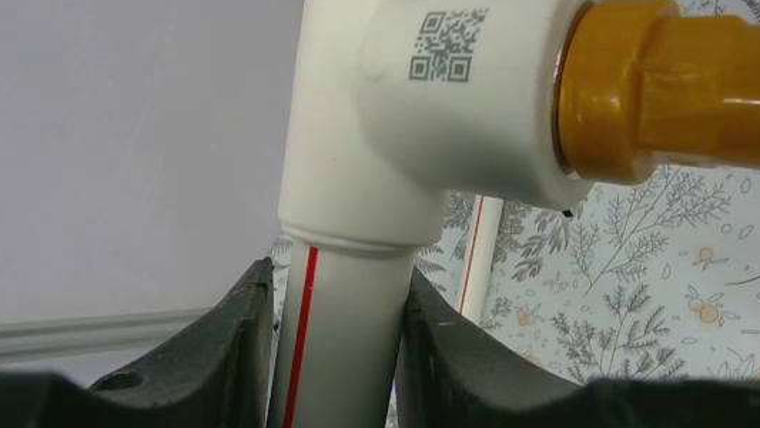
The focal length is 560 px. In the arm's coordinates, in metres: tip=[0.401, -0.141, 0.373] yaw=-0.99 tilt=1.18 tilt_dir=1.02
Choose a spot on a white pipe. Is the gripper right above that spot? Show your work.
White pipe: at (330, 401)
Where the gripper would land: (699, 274)
Offset right in the picture ≈ 0.024 m, after correcting for the viewing angle (in raw pixels, the point is left of the landing spot)
Offset up in the picture ≈ -0.025 m
Picture right, in the arm's axes = (cos(yaw), sin(yaw)) = (cos(-0.99), sin(-0.99)) = (0.549, -0.836)
Picture up, in the arm's axes = (-sin(yaw), cos(yaw)) = (0.836, 0.549)
Move = offset right × picture right + offset up × picture up = 0.024 × (0.549, -0.836) + (-0.025) × (0.836, 0.549) = (-0.008, -0.034) m
Target = tip + move = (0.401, -0.141) + (-0.008, -0.034) = (0.393, -0.175) m
Length of the move = √((-0.008)² + (-0.034)²) = 0.035 m
Lined up (within 0.02 m)? 0.035 ≥ 0.02, so no
